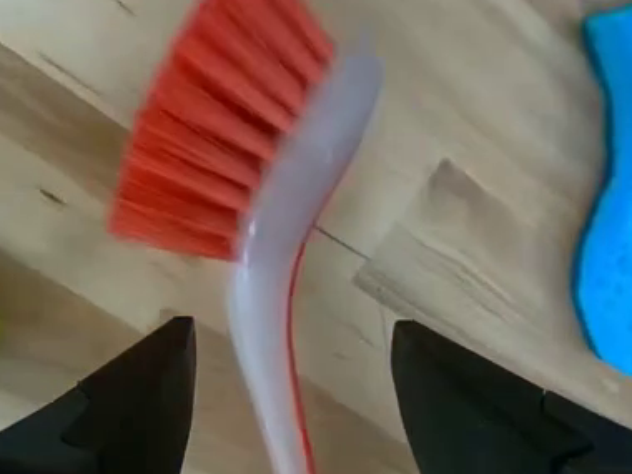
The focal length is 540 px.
| pixel (519, 380) camera range | 8 centimeters |
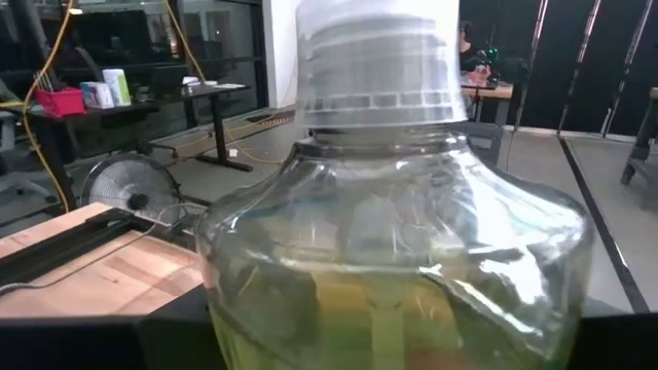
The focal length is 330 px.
| pixel (624, 284) camera range | 172 centimeters |
